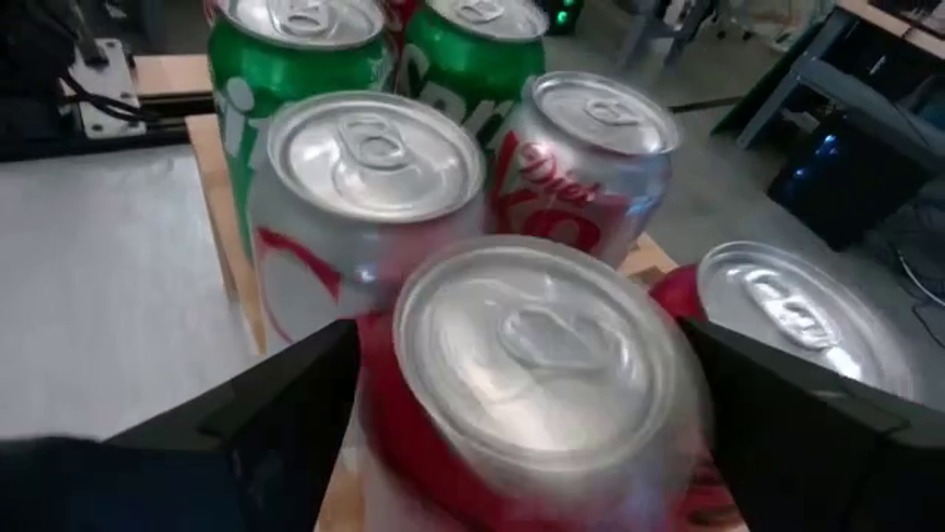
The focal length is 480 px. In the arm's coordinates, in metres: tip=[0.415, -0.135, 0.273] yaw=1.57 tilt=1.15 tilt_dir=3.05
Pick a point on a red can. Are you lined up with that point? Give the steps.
Red can: pixel (532, 355)
Where the gripper would land if lowered straight down: (516, 347)
Error right in the picture: about -0.003 m
Error up in the picture: about -0.013 m
Picture right, in the arm's axes = (cos(yaw), sin(yaw)) = (cos(1.57), sin(1.57)) = (0.001, 1.000)
Picture up, in the arm's axes = (-sin(yaw), cos(yaw)) = (-1.000, 0.001)
Move = error right * picture right + error up * picture up = -0.003 * (0.001, 1.000) + (-0.013) * (-1.000, 0.001) = (0.013, -0.003) m
Goal = tip + move = (0.415, -0.135) + (0.013, -0.003) = (0.428, -0.138) m
Length of the move = sqrt(0.013^2 + (-0.003)^2) = 0.013 m
Lined up (within 0.02 m)? 0.013 < 0.02, so yes
